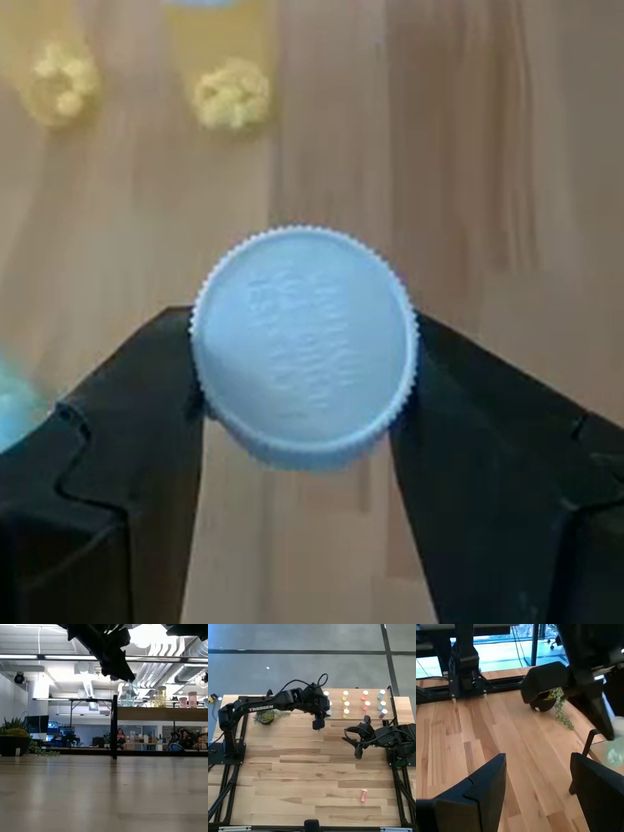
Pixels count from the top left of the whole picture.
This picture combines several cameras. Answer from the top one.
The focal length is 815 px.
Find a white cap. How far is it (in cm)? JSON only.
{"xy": [299, 347], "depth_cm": 9.0}
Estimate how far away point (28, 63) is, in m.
0.19
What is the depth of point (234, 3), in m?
0.16
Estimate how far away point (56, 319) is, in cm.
18.7
